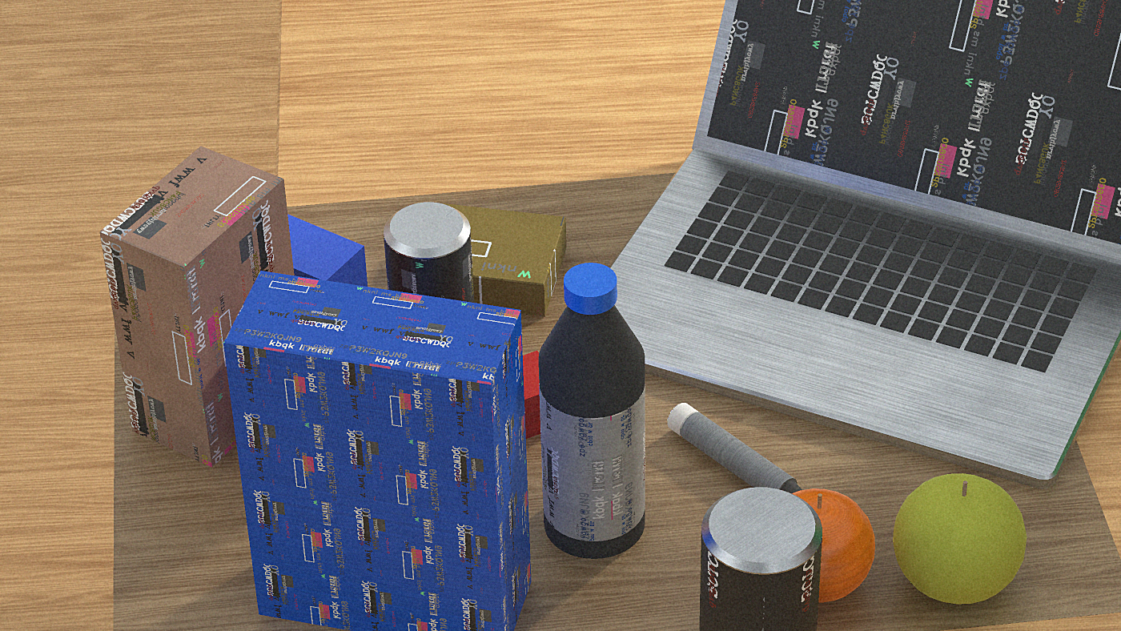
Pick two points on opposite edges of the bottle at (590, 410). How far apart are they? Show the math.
True size ~ 6.1 cm
Edges: (539, 412), (644, 409)
Apparent size = sqrt((644 - 539)**2 + (412 - 409)**2) = 105 px
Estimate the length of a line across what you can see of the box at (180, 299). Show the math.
True size ~ 18.9 cm
Edges: (135, 431), (229, 157)
Apparent size = sqrt((229 - 135)**2 + (431 - 157)**2) = 290 px
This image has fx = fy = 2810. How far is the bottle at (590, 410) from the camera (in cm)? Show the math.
Depth = focal length * true size / apparent size = 2810 * 6.1 / 105 = 163.2 cm
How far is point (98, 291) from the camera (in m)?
2.849
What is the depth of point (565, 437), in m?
1.623
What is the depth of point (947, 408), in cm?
175.8
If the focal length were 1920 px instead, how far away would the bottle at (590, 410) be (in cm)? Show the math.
Depth = focal length * true size / apparent size = 1920 * 6.1 / 105 = 111.5 cm
